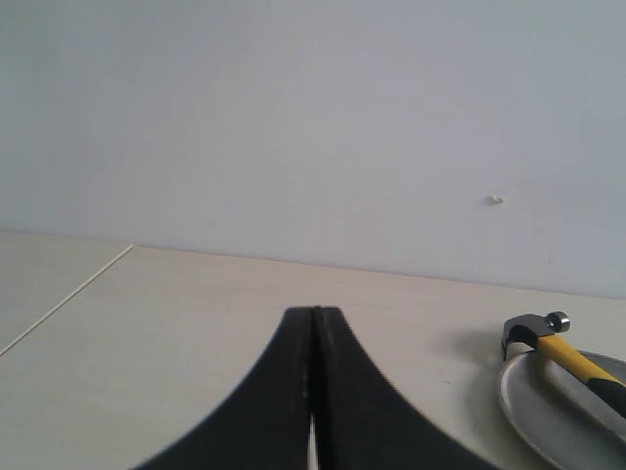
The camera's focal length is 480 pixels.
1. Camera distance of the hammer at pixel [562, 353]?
approximately 471mm
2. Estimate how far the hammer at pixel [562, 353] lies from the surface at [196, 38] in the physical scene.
approximately 543mm
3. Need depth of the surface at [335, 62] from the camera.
approximately 592mm
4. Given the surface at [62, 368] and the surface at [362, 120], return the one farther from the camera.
the surface at [362, 120]
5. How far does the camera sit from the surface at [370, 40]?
approximately 577mm
